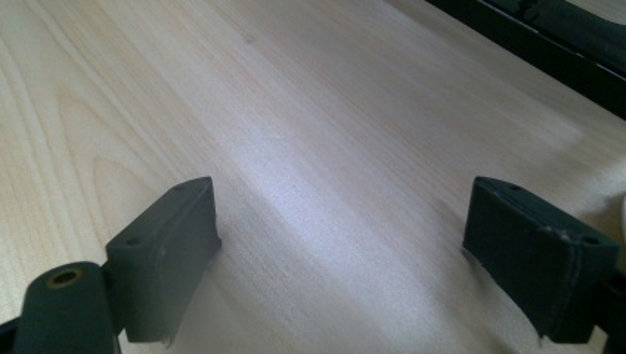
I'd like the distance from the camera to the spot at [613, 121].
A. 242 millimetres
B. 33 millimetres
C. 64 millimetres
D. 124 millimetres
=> D
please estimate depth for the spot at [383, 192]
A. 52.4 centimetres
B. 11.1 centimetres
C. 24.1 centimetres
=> B
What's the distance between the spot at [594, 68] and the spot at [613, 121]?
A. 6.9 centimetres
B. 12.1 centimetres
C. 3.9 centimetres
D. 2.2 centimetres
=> D
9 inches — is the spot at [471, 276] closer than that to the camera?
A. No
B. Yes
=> B
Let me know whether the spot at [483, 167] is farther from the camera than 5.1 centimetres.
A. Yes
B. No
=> A
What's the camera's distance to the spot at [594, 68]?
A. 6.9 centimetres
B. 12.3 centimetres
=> B
